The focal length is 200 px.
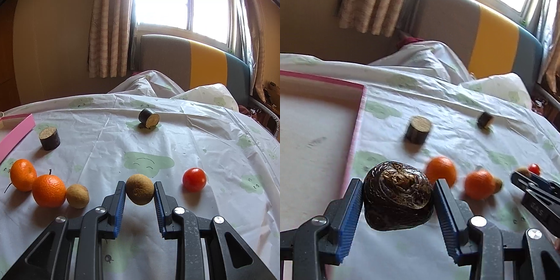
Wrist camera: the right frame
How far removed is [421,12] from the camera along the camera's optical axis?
2.993 feet

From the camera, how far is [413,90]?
41.2cm

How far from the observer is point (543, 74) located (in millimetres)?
1353

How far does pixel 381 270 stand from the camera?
0.439 ft

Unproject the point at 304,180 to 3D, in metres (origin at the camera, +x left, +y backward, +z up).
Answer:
(0.110, -0.165, -0.041)

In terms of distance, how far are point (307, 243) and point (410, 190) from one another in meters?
0.06

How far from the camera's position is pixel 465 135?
1.161 feet

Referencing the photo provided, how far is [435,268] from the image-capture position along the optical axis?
152 mm

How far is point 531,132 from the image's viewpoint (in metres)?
0.48

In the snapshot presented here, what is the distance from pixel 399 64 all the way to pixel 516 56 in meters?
0.97

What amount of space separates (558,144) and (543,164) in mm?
224

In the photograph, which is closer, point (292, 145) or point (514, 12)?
point (292, 145)

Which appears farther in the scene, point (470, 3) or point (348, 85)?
point (470, 3)

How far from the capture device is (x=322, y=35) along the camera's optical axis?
38.81 inches

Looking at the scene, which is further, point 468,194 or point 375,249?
point 468,194

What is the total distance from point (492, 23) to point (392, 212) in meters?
1.33

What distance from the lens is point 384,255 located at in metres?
0.15

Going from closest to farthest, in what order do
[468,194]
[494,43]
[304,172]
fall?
[304,172]
[468,194]
[494,43]

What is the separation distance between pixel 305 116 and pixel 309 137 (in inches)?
1.69

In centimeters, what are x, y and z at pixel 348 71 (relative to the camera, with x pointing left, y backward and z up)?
(13.8, -35.4, 13.4)

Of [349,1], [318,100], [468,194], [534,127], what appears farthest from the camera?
[349,1]

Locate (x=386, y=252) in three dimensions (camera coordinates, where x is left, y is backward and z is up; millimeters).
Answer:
(27, -149, -97)

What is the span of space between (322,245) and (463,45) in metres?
1.21
